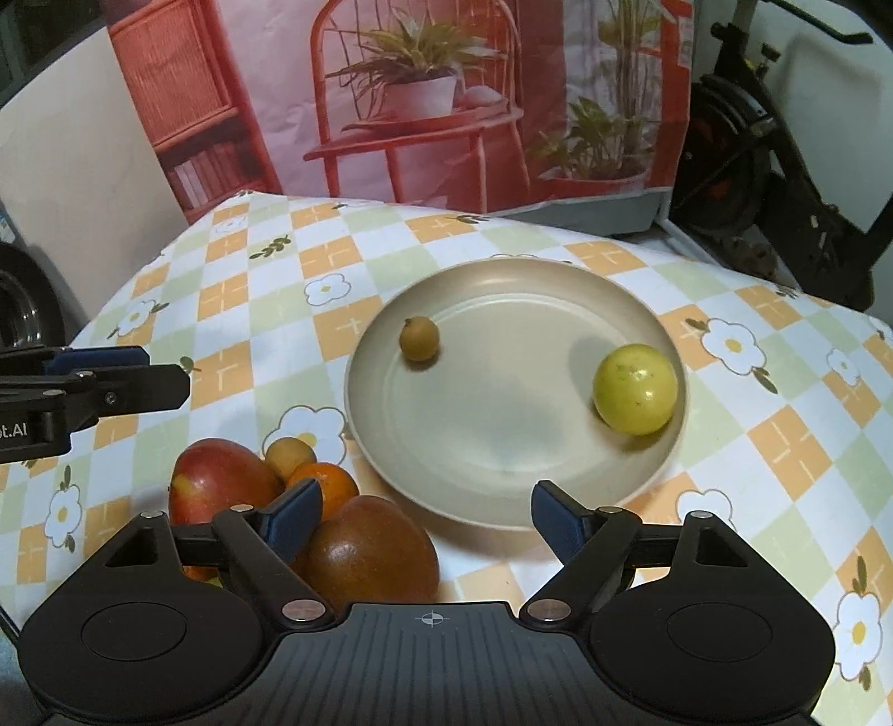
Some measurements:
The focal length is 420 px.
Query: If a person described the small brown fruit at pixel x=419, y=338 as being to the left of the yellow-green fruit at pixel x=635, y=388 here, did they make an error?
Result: No
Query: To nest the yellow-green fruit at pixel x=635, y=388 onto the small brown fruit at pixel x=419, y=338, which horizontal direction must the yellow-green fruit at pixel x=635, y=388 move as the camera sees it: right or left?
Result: Left
